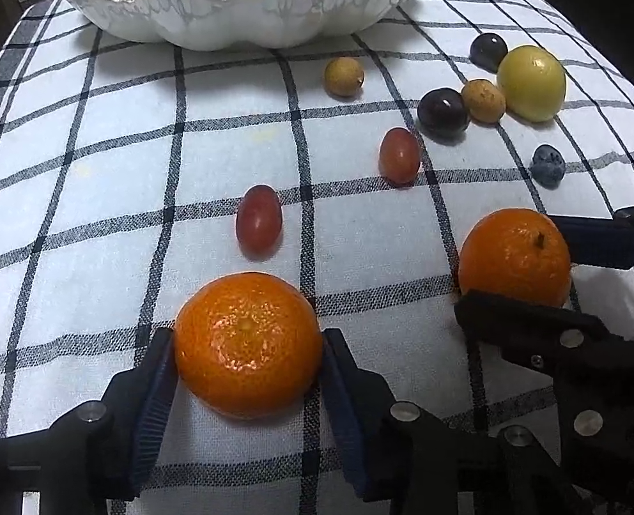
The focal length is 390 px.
Is it the point at column 282, row 193 or the point at column 154, row 312 that's closer to the camera?
point at column 154, row 312

At what distance from the camera does the point at column 60, row 164 appear? (in centimetres) No need to be exact. Number only.
17

Say whether the point at column 119, row 442 sits closer to the lens than the point at column 88, row 232 does.
Yes.

